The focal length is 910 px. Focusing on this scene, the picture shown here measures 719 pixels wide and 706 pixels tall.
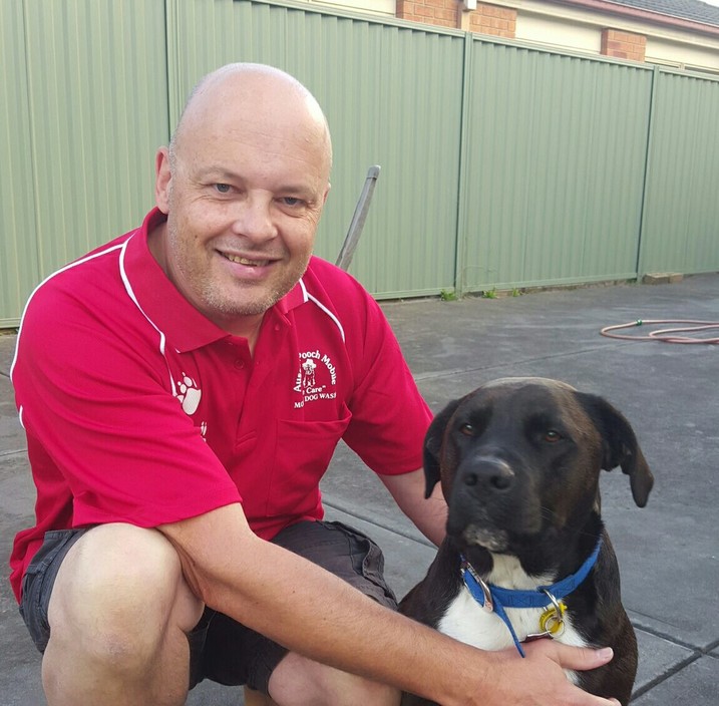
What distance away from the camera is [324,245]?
916 centimetres

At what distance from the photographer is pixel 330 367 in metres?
2.41

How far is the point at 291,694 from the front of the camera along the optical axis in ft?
6.79

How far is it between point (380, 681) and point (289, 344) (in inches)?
34.1

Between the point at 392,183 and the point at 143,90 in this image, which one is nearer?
the point at 143,90

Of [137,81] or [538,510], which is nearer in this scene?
[538,510]

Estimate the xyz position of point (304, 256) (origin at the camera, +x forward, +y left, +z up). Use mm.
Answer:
(2234, 136, 238)

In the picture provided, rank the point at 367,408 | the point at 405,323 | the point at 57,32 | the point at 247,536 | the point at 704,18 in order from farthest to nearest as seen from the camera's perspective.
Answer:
the point at 704,18 > the point at 405,323 > the point at 57,32 > the point at 367,408 > the point at 247,536

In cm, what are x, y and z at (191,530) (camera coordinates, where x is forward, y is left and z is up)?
(187, 35, -36)

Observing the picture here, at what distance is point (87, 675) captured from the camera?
5.98 feet

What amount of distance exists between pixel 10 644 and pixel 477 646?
1.46 metres

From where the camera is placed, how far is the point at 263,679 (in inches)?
84.4

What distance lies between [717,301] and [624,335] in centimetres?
353

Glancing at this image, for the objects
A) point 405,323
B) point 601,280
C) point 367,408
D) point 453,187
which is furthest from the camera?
point 601,280

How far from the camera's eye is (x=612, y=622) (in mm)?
2168

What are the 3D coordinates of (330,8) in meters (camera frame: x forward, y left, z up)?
(8.92, 0.29, 3.39)

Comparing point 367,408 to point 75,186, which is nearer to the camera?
point 367,408

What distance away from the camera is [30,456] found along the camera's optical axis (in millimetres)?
2211

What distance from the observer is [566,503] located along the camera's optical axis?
2162 millimetres

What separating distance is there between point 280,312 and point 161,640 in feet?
2.81

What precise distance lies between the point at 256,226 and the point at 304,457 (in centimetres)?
64

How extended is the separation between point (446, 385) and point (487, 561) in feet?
12.6

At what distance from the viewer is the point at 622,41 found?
15.3m
